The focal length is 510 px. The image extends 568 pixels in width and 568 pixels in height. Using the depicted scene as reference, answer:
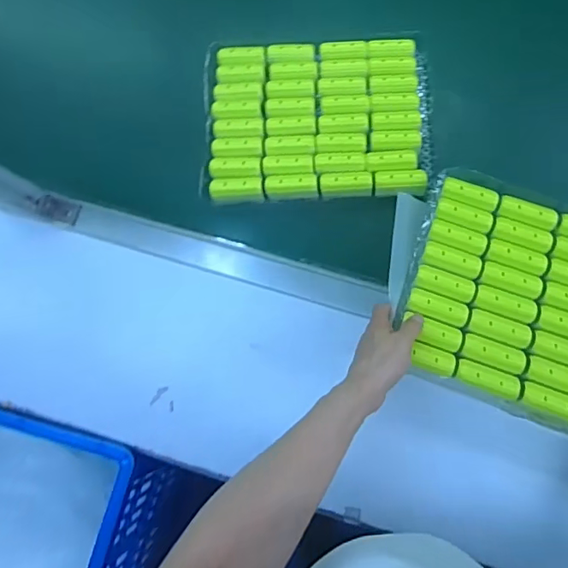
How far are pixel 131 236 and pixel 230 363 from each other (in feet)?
0.812

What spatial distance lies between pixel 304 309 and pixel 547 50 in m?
0.653

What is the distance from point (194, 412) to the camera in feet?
2.516

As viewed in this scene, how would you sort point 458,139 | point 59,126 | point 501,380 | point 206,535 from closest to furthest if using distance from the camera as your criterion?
point 206,535
point 501,380
point 59,126
point 458,139

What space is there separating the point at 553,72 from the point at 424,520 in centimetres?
77.6

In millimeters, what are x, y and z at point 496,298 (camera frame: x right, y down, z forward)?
(272, 17, 633)

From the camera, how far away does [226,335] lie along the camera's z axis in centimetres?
77.9

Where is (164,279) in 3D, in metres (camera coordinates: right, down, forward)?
(-0.173, -0.015, 0.800)

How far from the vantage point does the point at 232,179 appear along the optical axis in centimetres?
75.6

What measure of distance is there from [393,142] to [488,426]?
1.386ft

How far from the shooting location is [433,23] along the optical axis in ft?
3.072

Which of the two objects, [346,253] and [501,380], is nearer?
[501,380]

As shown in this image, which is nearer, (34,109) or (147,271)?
(147,271)

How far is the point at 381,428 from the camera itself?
2.410 ft

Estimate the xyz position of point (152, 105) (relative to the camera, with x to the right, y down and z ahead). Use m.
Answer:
(-0.263, -0.365, 1.021)

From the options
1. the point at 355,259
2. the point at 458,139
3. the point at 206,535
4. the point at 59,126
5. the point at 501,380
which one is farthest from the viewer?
the point at 458,139

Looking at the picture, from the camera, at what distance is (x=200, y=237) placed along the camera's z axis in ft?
2.635

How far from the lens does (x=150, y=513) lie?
90.1cm

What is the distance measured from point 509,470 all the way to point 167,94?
0.906 meters

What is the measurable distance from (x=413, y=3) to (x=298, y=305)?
26.18 inches

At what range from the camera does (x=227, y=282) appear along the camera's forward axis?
789 millimetres

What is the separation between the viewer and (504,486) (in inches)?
27.78

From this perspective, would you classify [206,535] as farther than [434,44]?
No
